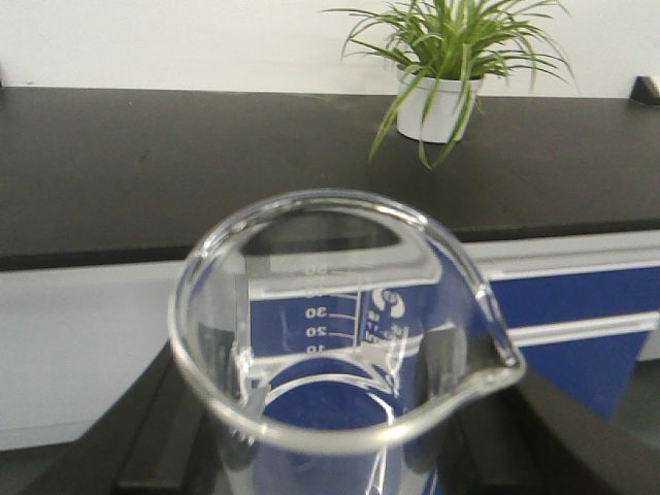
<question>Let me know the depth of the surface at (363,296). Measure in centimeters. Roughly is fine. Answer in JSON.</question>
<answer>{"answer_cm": 13}</answer>
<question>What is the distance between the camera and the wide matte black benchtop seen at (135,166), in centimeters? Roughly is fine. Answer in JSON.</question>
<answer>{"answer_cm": 83}</answer>
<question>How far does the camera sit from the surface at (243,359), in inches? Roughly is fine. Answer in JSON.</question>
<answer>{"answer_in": 5}</answer>
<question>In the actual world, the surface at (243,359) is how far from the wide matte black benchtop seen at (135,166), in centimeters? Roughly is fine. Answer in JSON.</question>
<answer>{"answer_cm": 79}</answer>
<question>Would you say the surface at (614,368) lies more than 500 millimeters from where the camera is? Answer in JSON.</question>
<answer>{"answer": true}</answer>
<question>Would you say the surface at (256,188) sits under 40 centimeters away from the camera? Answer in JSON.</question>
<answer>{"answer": false}</answer>
